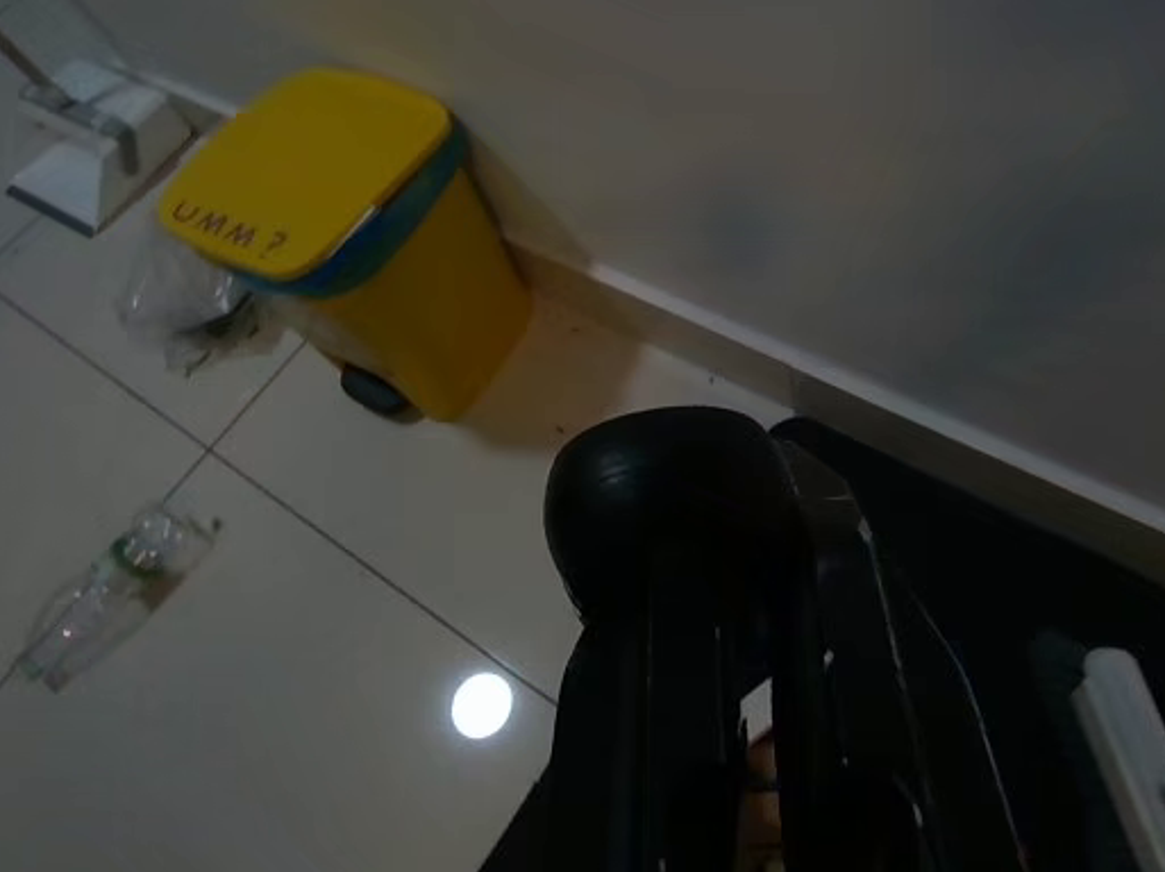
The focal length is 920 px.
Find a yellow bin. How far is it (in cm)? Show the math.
Location: (332, 191)
Edges: (309, 308), (455, 122)
Apparent size = √((455 - 309)² + (308 - 122)²) = 236 px
Actual size ≈ 19.2 cm
Depth = focal length × actual size / apparent size = 920 × 19.2 / 236 = 74.8 cm
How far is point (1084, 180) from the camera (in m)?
0.423
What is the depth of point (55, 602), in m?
0.892
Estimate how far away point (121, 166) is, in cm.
112.9
